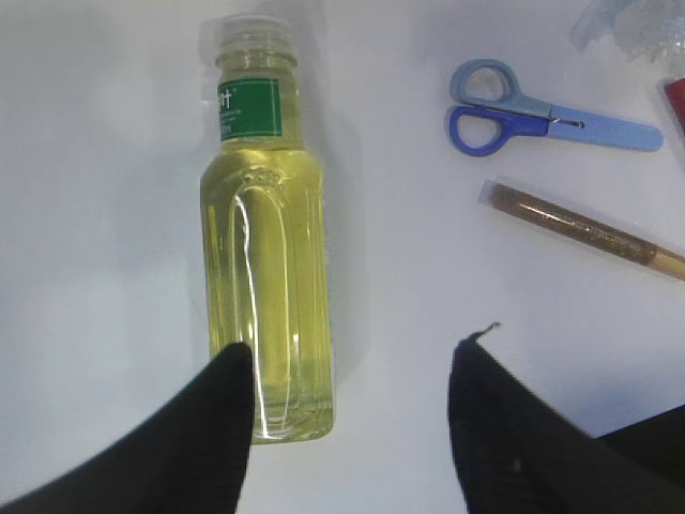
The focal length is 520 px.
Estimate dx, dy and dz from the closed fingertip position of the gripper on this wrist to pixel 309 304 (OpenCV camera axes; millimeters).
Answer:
(-18, 0, 136)

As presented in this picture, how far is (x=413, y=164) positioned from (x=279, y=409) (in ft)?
0.502

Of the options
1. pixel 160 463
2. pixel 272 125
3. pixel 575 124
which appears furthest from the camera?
pixel 575 124

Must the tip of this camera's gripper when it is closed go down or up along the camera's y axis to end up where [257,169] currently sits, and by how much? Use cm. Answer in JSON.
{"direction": "up", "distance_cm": 6.4}

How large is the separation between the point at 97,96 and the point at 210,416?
264 mm

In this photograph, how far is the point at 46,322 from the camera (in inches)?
11.94

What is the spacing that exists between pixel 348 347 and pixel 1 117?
0.771 feet

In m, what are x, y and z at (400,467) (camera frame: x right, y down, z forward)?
(0.034, 0.136, 0.315)

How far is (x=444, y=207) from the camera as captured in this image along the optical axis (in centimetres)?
30.7

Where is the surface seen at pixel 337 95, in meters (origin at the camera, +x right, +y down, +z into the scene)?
(-0.003, -0.082, 0.302)

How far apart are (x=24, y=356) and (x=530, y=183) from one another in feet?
1.009

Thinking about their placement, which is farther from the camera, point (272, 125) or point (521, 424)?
point (272, 125)

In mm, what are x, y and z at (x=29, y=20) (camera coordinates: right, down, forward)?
(-174, -121, 295)

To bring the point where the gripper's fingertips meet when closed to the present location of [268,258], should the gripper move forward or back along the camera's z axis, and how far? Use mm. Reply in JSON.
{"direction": "forward", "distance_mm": 128}

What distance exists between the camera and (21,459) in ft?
1.008

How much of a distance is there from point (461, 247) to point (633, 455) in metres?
0.163

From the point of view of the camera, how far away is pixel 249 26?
0.827 feet

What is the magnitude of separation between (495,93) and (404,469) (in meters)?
0.226

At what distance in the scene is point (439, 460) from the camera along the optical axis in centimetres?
31.6

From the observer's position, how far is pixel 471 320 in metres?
0.311

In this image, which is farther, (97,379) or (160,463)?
(97,379)

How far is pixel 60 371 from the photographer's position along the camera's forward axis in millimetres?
305

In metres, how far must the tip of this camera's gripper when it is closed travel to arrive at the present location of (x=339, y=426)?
0.208

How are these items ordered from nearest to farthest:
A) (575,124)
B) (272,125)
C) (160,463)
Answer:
(160,463) → (272,125) → (575,124)

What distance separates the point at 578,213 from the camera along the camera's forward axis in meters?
0.309

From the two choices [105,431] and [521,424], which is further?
[105,431]

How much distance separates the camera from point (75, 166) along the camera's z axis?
29.9cm
